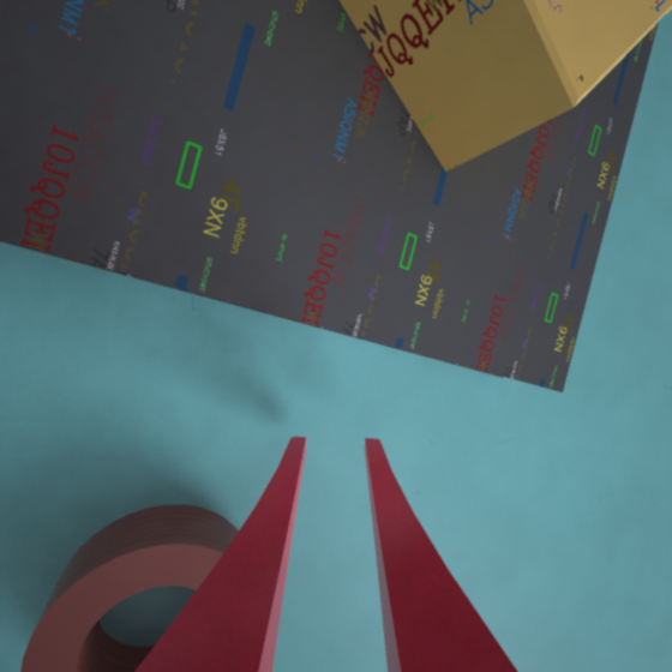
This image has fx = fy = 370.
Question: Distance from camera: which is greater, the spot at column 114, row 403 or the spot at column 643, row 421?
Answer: spot at column 643, row 421

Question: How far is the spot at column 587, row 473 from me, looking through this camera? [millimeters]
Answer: 173

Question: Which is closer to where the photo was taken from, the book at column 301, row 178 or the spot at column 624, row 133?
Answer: book at column 301, row 178

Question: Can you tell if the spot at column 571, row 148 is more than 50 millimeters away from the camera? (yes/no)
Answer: yes

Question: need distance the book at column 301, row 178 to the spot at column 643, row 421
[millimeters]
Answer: 204

